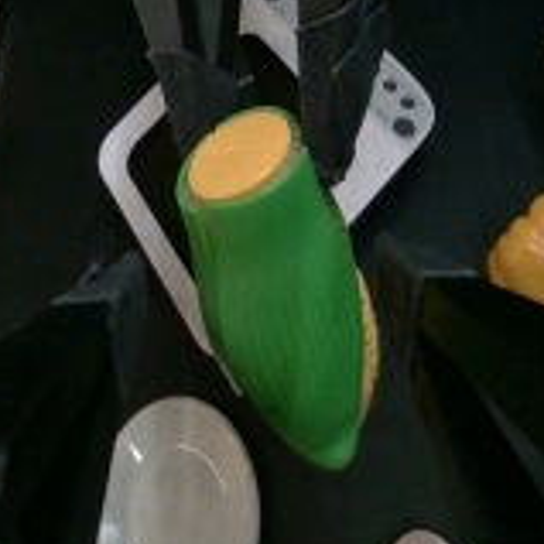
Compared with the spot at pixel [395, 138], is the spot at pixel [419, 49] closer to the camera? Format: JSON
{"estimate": false}
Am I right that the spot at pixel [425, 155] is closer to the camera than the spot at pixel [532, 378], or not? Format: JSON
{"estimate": false}
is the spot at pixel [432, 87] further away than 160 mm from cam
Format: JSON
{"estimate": true}
